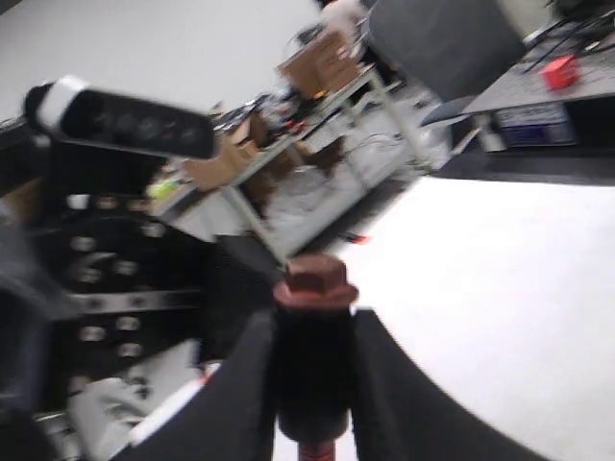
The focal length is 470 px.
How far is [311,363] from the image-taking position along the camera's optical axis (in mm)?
103

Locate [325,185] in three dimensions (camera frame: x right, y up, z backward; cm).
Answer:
(9.0, 15.3, -294.8)

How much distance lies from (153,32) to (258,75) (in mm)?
843

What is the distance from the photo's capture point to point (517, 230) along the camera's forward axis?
556 mm

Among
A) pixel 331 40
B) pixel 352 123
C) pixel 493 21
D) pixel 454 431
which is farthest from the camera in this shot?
pixel 352 123

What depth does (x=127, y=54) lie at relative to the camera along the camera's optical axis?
3587 millimetres

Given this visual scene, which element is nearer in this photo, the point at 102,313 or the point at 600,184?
the point at 102,313

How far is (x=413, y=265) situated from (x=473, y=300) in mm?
129

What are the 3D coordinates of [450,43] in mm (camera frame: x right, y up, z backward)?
(432, 517, -1474)

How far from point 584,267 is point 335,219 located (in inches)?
91.50

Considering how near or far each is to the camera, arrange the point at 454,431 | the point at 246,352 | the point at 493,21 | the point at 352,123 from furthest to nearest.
the point at 352,123 → the point at 493,21 → the point at 246,352 → the point at 454,431

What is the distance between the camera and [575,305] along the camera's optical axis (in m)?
0.42

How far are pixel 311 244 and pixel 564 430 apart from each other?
7.968 ft

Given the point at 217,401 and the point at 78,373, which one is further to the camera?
the point at 78,373

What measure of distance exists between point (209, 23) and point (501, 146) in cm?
335.4

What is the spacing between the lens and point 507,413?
378 millimetres

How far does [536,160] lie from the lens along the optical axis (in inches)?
26.13

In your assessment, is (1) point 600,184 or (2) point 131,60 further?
(2) point 131,60

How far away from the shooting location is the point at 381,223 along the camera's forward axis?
78.6 cm

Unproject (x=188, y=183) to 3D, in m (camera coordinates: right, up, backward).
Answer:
(-0.695, 0.150, -2.691)

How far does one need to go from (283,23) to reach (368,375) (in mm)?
4004

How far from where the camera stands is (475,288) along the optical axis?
51.8cm

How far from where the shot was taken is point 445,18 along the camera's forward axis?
1.46 m
